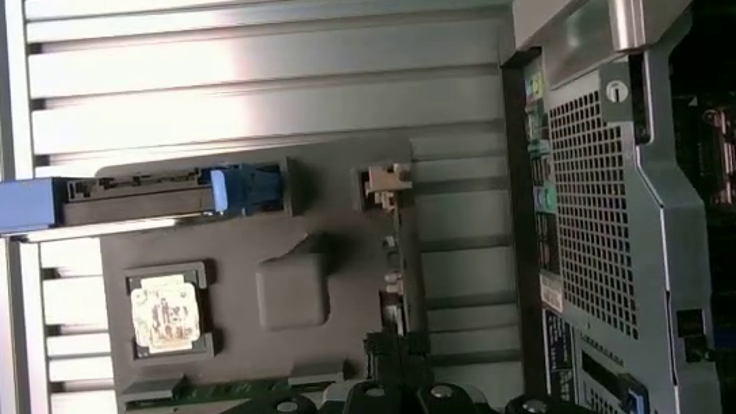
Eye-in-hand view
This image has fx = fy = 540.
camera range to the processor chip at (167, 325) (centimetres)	34.6
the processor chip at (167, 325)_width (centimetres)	4.4
